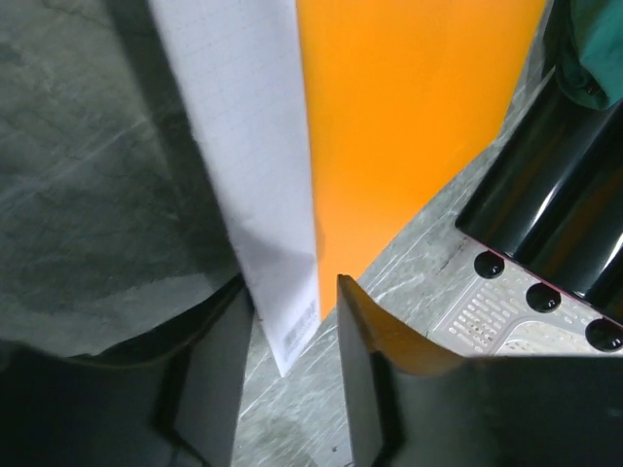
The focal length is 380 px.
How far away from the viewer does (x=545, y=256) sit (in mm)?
305

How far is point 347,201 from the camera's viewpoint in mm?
184

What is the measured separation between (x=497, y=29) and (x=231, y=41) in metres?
0.177

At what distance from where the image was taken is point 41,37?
7.1 centimetres

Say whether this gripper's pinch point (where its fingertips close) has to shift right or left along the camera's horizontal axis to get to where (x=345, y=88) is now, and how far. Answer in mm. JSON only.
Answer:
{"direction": "right", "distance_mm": 19}

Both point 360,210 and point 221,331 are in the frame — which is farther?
point 360,210

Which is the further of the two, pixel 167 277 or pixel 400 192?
pixel 400 192

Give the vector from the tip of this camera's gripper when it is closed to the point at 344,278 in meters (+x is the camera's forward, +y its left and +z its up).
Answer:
(-0.014, -0.018, 0.003)

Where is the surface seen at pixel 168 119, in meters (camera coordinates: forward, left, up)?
(0.098, 0.037, 0.030)

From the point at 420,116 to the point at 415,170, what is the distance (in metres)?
0.040

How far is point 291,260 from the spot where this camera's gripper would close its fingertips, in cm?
1.1

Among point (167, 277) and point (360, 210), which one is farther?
point (360, 210)

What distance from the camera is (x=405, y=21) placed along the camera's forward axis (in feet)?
0.469

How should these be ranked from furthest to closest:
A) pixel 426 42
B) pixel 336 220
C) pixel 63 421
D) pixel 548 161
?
pixel 548 161 > pixel 336 220 > pixel 426 42 > pixel 63 421

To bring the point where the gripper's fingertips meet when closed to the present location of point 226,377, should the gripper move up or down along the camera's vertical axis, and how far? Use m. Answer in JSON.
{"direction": "down", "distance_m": 0.020}

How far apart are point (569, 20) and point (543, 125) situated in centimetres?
9.1

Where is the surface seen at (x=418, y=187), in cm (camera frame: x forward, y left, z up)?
(24.1, -6.8, 3.1)

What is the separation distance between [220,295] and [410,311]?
0.336 meters

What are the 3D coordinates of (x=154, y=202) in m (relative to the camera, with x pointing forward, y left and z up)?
(0.109, 0.045, 0.010)

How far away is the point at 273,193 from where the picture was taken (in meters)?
0.128

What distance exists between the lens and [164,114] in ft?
0.317

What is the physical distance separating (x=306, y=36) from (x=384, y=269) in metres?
0.197

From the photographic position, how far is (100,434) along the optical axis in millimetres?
48

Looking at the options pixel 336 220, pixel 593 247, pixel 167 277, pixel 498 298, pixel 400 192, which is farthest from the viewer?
pixel 498 298

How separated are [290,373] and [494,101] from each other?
0.230m

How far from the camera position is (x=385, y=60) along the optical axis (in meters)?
0.147

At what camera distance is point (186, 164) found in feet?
0.360
